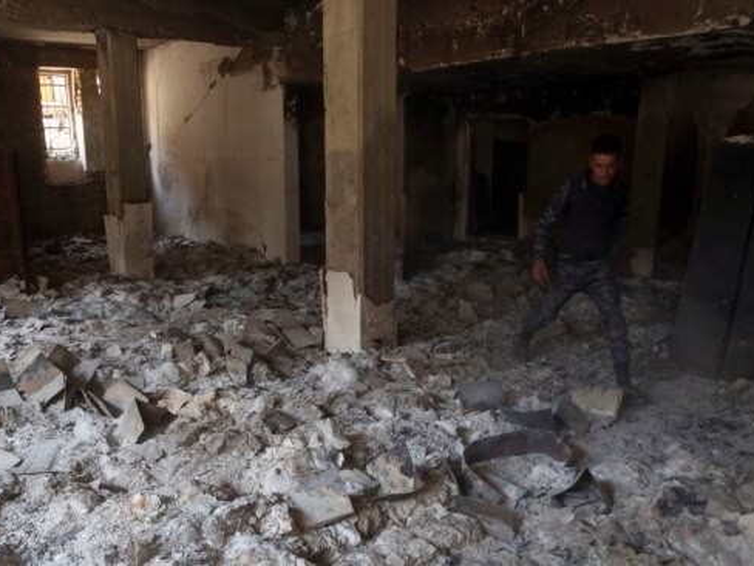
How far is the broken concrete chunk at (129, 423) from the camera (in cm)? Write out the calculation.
Opposite edges: (136, 398), (127, 443)
True size ≈ 27.8 cm
Apparent size = √((136 - 127)² + (443 - 398)²) = 46 px
Focal length ≈ 630 px
Distance from the camera = focal length × true size / apparent size = 630 × 27.8 / 46 = 380.7 cm
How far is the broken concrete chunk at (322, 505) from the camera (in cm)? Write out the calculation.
Opposite edges: (291, 512), (352, 502)
True size ≈ 29.0 cm
Apparent size = √((352 - 291)² + (512 - 502)²) = 62 px
Distance from the camera = focal length × true size / apparent size = 630 × 29.0 / 62 = 294.7 cm
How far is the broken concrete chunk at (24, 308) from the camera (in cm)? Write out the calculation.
Opposite edges: (3, 308), (40, 308)
True size ≈ 37.1 cm
Apparent size = 40 - 3 = 37 px
Distance from the camera = focal length × true size / apparent size = 630 × 37.1 / 37 = 631.7 cm
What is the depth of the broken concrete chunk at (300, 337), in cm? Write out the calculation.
Opposite edges: (283, 330), (318, 343)
True size ≈ 31.6 cm
Apparent size = √((318 - 283)² + (343 - 330)²) = 37 px
Distance from the camera = focal length × true size / apparent size = 630 × 31.6 / 37 = 538.1 cm
